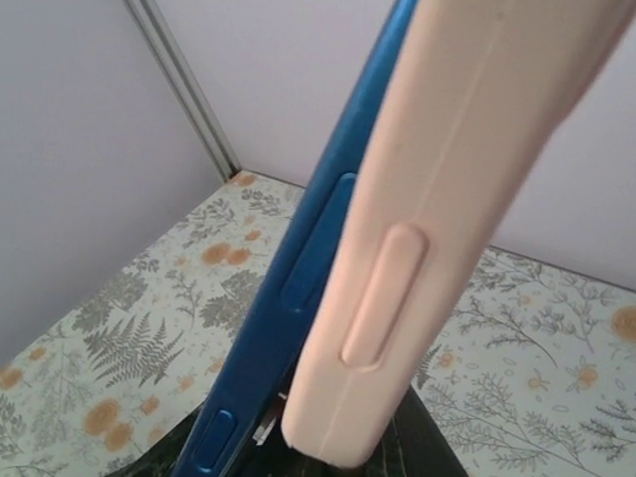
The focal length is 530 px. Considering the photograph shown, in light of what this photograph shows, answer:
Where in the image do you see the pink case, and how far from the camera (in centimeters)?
(460, 158), 4.1 centimeters

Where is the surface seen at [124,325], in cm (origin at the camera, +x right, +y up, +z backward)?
(-23.8, -10.7, -66.3)

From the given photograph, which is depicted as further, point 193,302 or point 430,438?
point 193,302

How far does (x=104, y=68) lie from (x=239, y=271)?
0.338 m

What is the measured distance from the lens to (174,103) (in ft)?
2.633

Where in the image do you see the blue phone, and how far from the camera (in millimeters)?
(306,275), 58 millimeters

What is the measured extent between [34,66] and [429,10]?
2.465 ft

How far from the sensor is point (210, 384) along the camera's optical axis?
547 millimetres

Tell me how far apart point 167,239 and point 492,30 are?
2.538 ft

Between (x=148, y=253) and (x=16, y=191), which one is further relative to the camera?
(x=148, y=253)

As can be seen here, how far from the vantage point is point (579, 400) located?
1.329ft

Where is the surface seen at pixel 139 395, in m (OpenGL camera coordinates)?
(-0.189, -0.166, -0.569)

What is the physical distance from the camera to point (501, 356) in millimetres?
456

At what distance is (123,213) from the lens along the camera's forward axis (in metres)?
0.797

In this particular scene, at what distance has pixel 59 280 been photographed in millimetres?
759

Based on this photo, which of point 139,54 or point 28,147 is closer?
point 28,147

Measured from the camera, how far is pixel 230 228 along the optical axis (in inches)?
29.20

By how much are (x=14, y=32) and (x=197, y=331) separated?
422mm

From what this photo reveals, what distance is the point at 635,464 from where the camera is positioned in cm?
36.0
